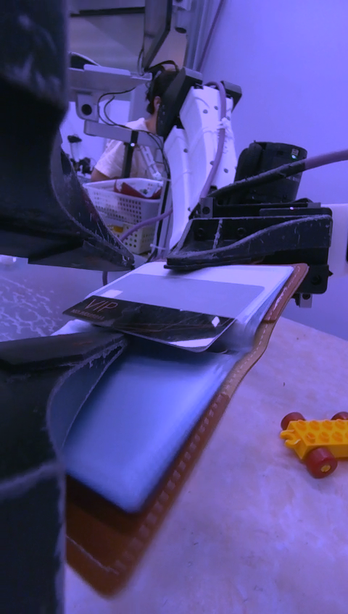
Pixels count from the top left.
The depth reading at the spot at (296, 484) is 28.5 centimetres.
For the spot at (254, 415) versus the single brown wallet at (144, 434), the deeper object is the spot at (254, 415).
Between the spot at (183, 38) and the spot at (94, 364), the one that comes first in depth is the spot at (94, 364).
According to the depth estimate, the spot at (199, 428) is 9.6 centimetres from the camera.
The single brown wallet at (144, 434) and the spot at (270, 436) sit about 29.1 centimetres from each other.
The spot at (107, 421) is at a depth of 9.5 centimetres.
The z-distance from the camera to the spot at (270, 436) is 33.6 centimetres.
